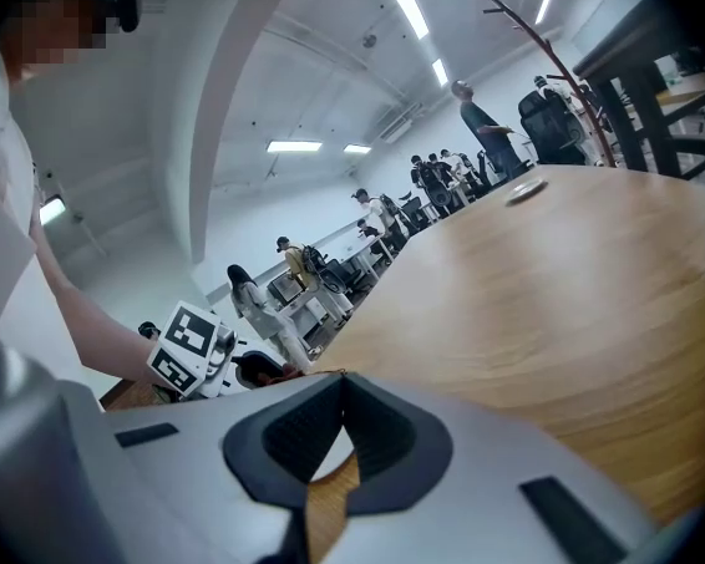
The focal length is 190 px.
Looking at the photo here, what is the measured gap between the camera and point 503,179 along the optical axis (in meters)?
3.58

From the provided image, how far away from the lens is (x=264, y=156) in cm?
277.7

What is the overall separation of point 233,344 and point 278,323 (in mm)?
1902

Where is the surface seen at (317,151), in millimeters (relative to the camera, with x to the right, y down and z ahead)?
(-778, -2980, 3744)

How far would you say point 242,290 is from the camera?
73.98 inches

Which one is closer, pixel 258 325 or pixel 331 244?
pixel 258 325

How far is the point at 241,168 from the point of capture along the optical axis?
263.9 cm

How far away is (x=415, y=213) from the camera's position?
4.07 metres

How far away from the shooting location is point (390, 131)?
441.4cm

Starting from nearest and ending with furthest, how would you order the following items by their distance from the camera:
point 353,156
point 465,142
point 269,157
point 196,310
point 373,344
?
1. point 196,310
2. point 373,344
3. point 269,157
4. point 465,142
5. point 353,156

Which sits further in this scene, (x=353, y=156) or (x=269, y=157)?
(x=353, y=156)

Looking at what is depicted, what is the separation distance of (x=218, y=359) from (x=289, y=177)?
468.5 cm

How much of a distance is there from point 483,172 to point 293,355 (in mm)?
5069

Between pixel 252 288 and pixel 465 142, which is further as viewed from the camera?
pixel 465 142

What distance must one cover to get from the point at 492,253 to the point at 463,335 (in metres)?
0.23

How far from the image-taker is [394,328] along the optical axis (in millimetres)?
359

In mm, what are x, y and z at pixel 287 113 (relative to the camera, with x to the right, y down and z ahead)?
(-988, -2641, 2270)

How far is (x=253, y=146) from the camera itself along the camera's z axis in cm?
241.1

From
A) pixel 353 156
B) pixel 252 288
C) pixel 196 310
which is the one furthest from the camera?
pixel 353 156

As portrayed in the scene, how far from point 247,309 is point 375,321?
191.7 cm

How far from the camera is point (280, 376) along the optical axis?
25.4cm

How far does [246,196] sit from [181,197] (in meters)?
2.05

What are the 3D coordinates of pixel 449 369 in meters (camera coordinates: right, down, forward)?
(0.114, 0.102, 0.198)
